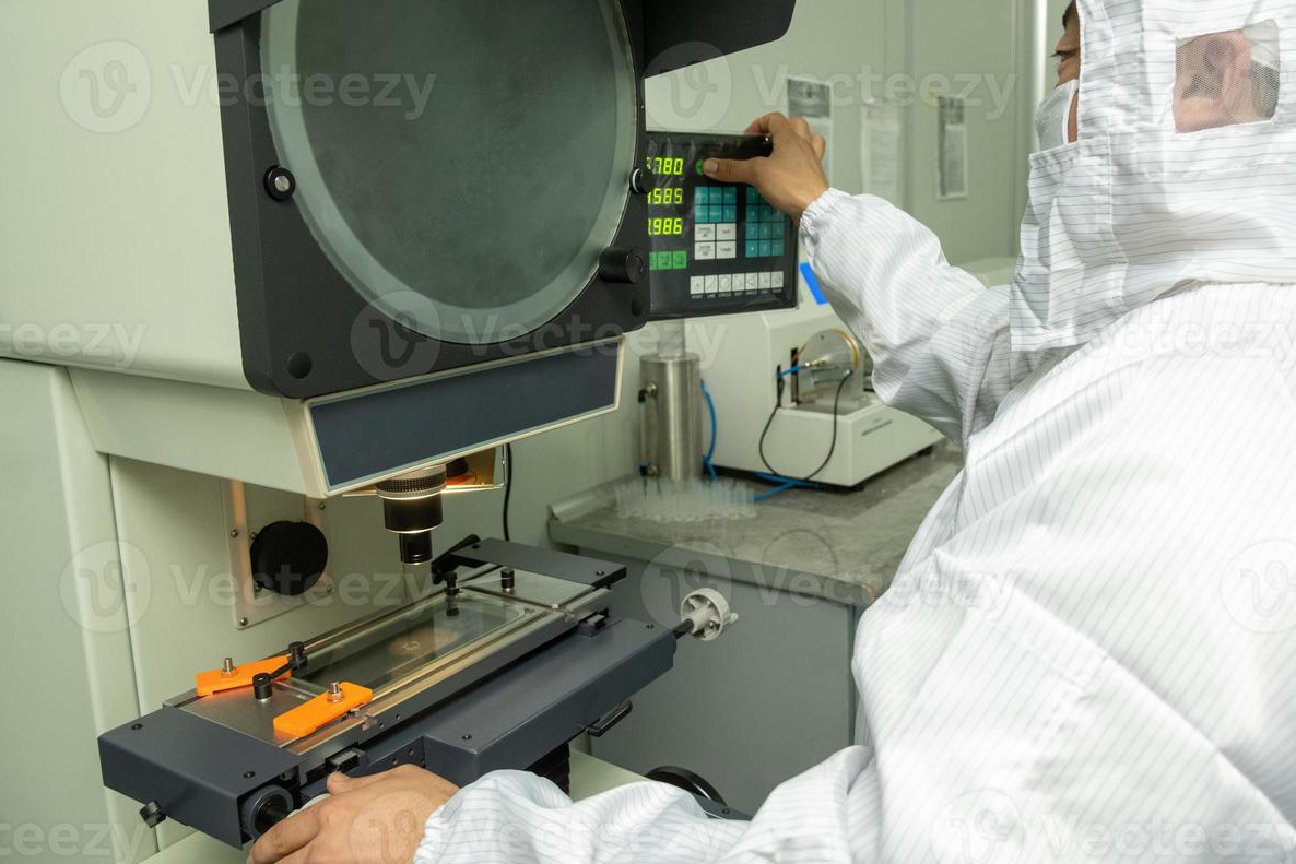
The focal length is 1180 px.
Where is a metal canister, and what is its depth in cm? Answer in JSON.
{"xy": [670, 417], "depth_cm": 180.2}
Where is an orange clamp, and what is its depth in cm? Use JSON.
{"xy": [321, 710], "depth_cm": 97.9}
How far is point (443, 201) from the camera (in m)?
0.936
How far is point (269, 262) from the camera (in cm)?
83.9
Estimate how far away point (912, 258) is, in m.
1.455
